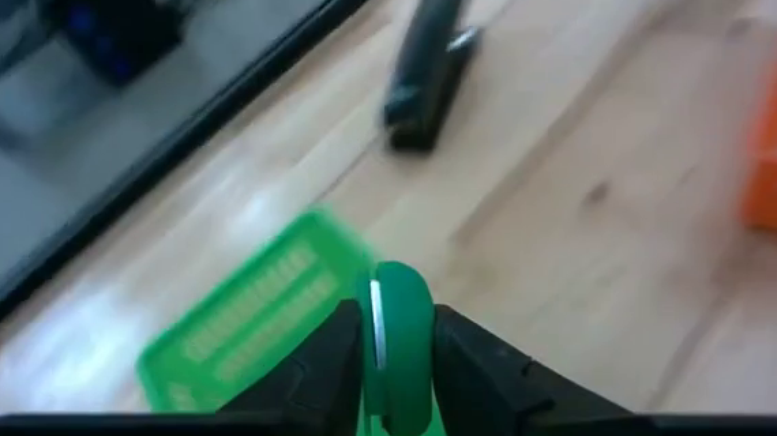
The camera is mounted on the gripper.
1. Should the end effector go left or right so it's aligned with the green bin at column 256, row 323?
left
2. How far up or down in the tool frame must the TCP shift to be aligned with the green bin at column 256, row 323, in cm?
7.2 centimetres down
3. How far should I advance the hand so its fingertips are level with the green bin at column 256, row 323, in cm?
12.2 centimetres
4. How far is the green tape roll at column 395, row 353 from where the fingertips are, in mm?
18 millimetres
